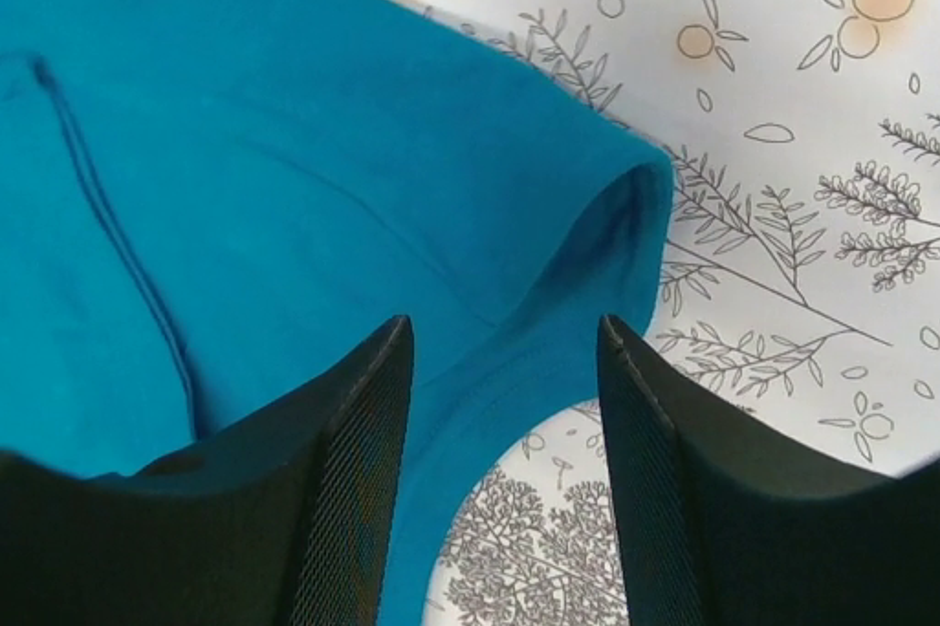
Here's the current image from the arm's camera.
Looking at the image, does the teal cloth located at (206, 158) sit to the right of the end effector? Return a boolean.
false
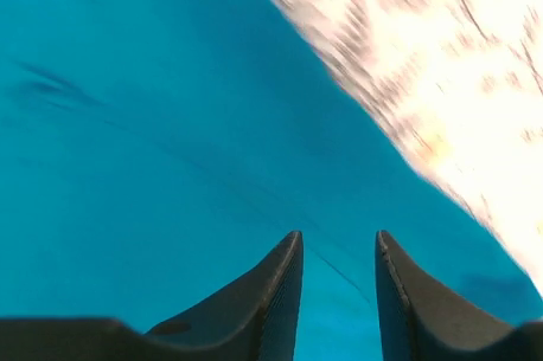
Looking at the image, does the teal cloth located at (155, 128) sit to the right of the end effector? Return a boolean.
false
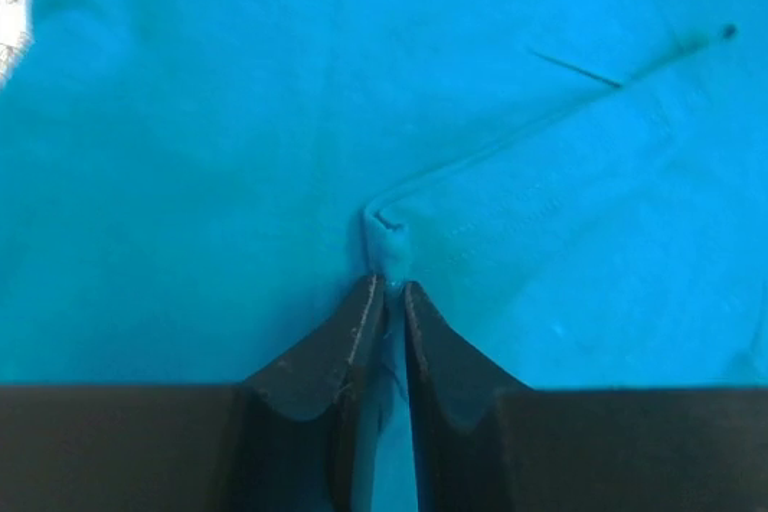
Looking at the image, does the teal cloth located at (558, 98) sit to the right of the end effector? Return a boolean.
true
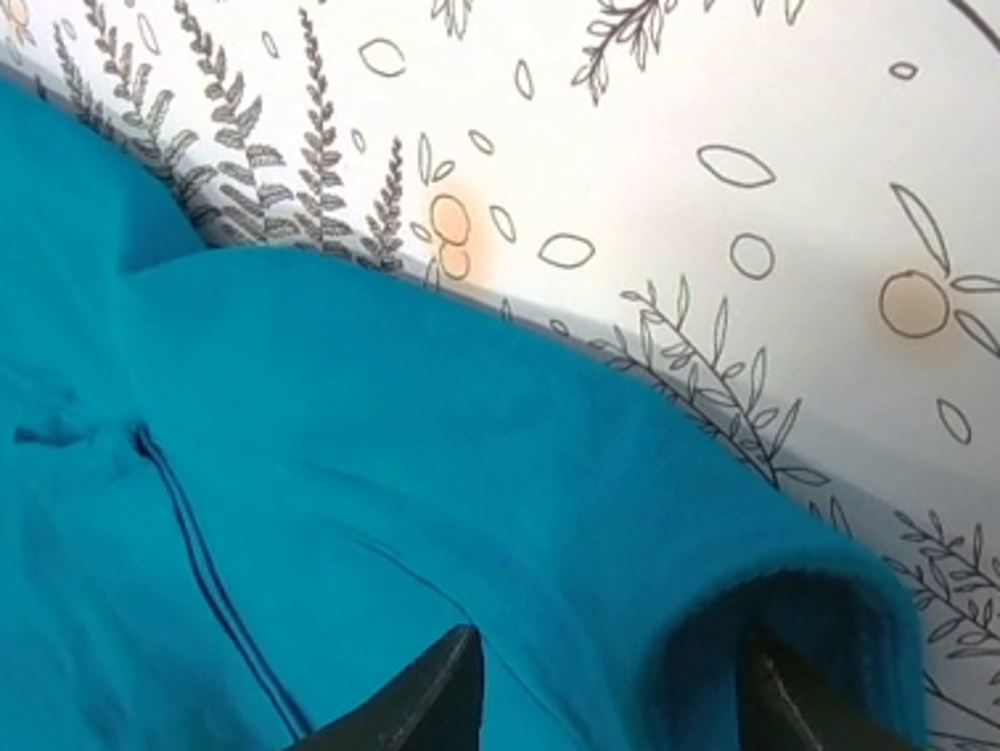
Looking at the image, does the cloth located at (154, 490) sit to the right of the end effector? Return a boolean.
false
